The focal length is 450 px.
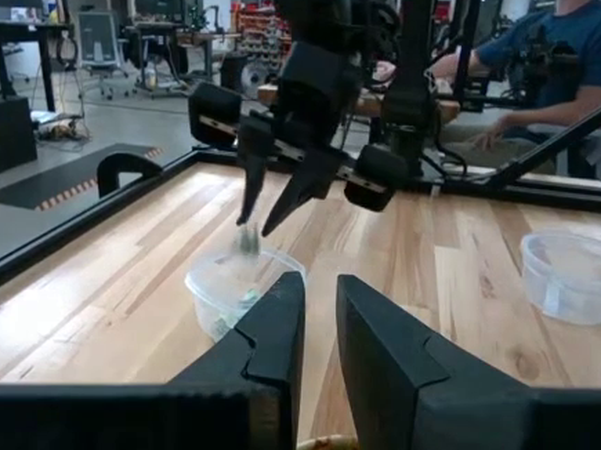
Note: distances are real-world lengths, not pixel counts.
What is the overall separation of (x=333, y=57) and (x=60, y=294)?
33.0 cm

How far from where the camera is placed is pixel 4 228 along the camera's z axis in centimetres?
242.1

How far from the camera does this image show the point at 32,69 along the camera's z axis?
13.749 ft

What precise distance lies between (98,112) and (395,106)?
4610mm

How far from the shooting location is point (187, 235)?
0.55m

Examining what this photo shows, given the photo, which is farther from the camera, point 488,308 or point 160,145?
point 160,145

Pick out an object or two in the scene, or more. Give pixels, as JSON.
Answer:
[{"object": "small pale Stevia packet", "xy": [250, 239]}]

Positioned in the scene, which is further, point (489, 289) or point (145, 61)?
point (145, 61)

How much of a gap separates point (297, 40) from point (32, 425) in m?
0.38

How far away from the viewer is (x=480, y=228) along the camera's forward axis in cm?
61.7

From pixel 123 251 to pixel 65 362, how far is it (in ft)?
0.59

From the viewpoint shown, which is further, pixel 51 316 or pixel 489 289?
pixel 489 289

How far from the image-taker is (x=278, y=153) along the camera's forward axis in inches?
14.84

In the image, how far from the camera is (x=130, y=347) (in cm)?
36.0

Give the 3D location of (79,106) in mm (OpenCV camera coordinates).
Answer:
(-2310, -1233, 4551)

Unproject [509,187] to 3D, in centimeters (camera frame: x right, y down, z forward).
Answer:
(33.6, -6.1, 73.2)

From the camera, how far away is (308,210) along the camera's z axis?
64.1 cm

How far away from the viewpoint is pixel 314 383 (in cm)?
33.7
